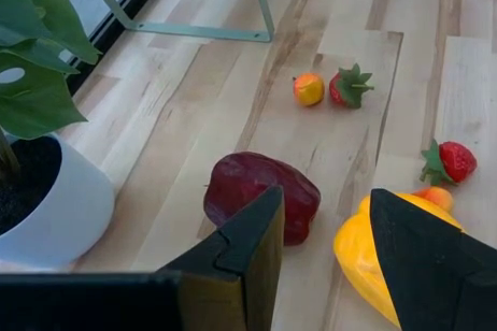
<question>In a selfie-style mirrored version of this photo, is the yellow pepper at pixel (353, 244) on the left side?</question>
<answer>yes</answer>
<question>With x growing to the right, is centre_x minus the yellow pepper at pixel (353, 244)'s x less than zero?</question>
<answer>yes</answer>
